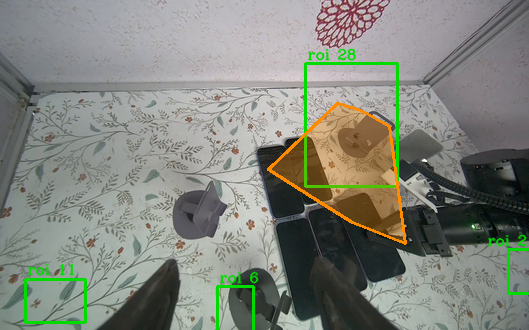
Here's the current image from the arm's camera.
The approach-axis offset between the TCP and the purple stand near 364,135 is 33.1 cm.
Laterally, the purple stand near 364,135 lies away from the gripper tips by 26.4 cm to the right.
